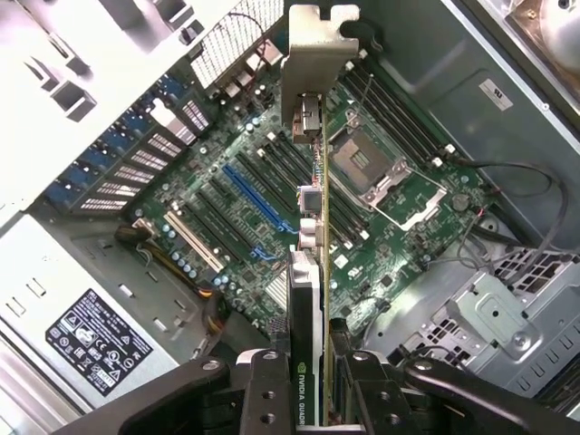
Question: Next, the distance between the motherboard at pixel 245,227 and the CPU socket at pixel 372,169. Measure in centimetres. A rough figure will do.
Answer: 16 centimetres.

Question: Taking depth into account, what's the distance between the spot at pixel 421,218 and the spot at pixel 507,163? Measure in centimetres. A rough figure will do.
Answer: 9 centimetres.

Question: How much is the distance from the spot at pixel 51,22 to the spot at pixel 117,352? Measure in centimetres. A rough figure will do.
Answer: 39 centimetres.

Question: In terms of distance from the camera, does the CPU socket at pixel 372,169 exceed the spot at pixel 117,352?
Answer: Yes.

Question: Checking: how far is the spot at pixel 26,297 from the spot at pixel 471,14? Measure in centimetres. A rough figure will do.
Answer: 38 centimetres.

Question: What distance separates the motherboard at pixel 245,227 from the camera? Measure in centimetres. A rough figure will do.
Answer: 40 centimetres.

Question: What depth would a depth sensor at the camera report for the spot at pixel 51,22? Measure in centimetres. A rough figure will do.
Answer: 41 centimetres.

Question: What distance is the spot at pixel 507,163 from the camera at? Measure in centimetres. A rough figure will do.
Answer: 34 centimetres.

